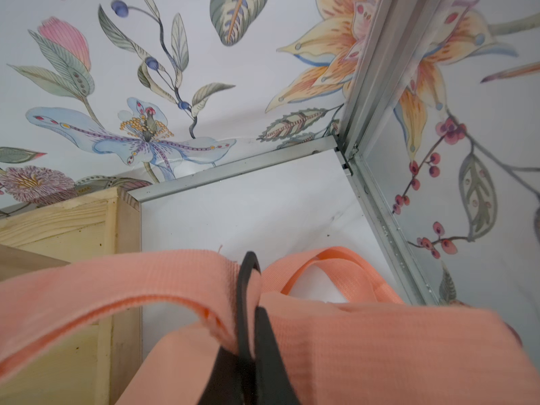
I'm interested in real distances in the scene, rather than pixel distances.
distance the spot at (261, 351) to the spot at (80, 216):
0.314 m.
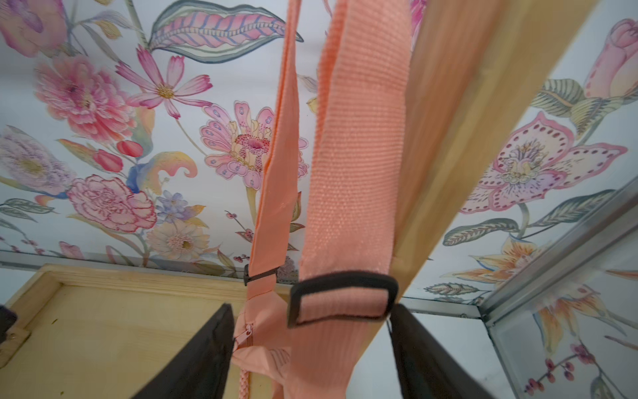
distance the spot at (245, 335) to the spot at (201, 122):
0.282 m.
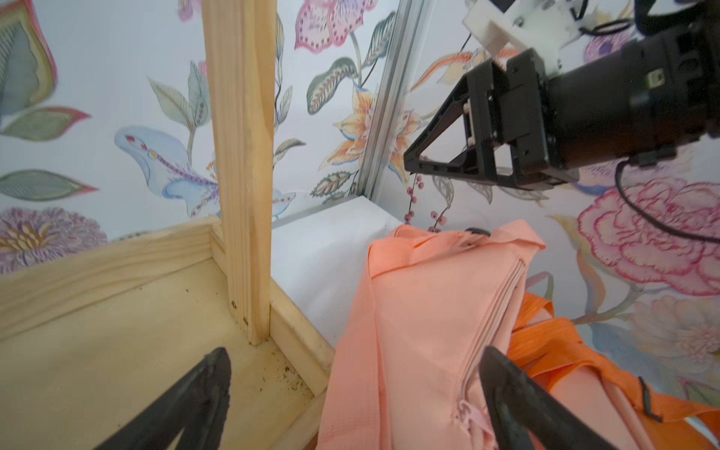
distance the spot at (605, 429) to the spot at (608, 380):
0.042 m.
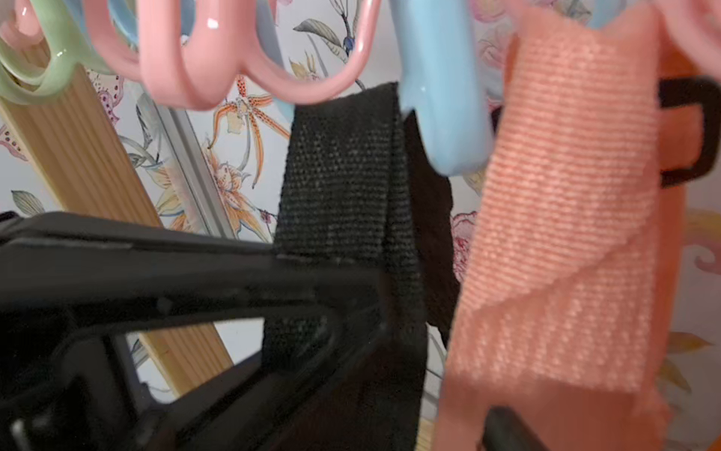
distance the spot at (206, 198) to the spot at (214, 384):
0.651 m.
